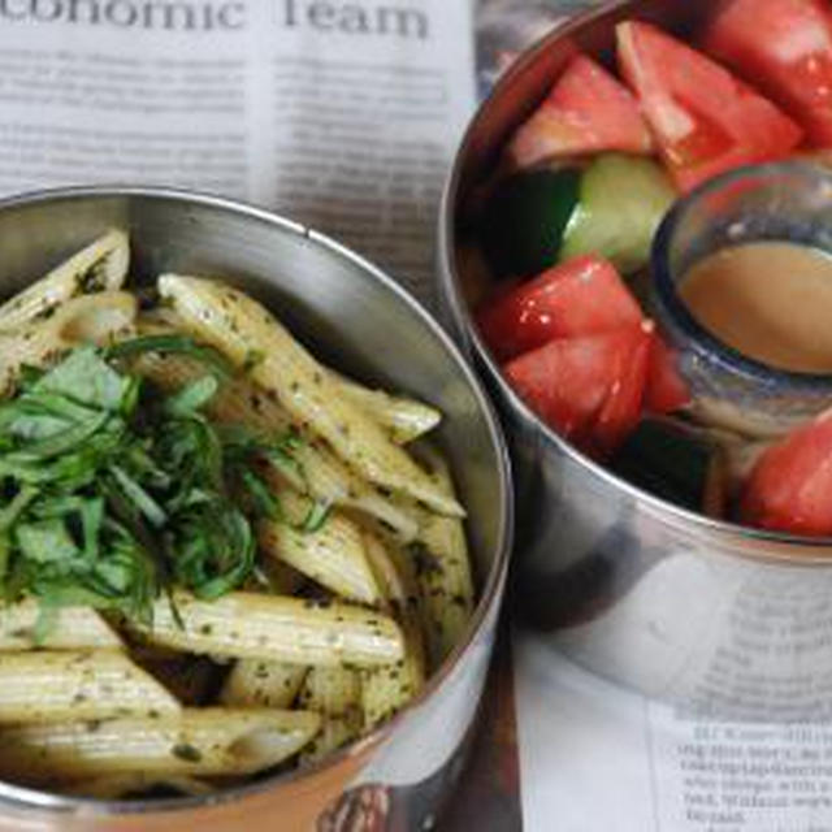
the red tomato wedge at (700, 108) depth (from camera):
40.6 centimeters
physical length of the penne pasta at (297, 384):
5.6 centimeters
